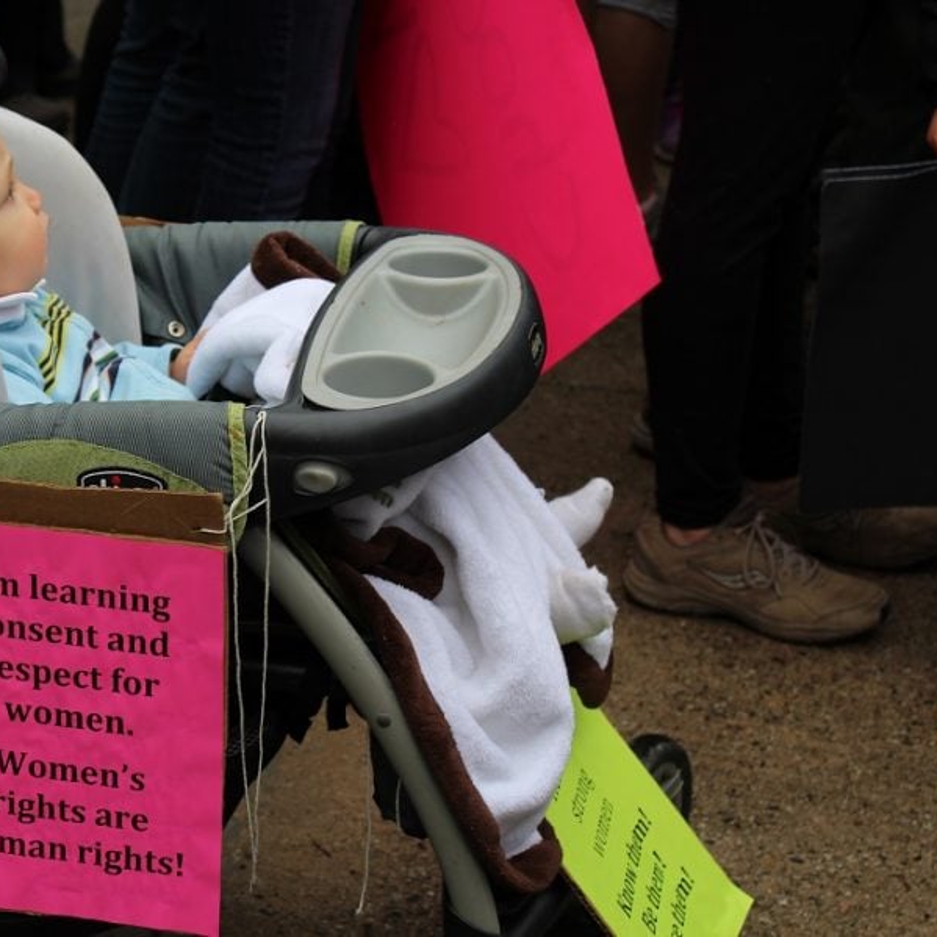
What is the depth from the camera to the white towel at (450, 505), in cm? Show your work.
Edges: (240, 270), (567, 759)
Real span across the view ~ 39.7 cm
Apparent span = sqrt((567 - 240)**2 + (759 - 270)**2) = 588 px
Focal length ~ 3190 px
Depth = focal length * real span / apparent span = 3190 * 39.7 / 588 = 215.4 cm
